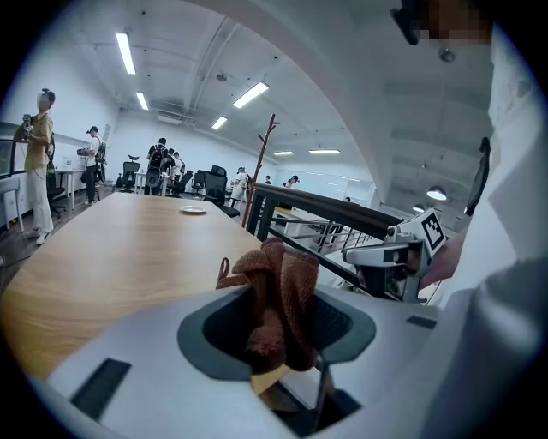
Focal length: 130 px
**Question:** From this vantage point, how far off is the spot at <306, 123>? Give it in cm. A rough figure will do.
**Answer:** about 331 centimeters

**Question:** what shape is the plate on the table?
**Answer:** The plate is round.

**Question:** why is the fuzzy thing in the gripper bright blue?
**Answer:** It's not blue, it's brown.

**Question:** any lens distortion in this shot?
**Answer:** Yes, strong fisheye with dark corners.

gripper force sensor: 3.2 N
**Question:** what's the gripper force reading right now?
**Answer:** The gripper force sensor reads 3.2 N.

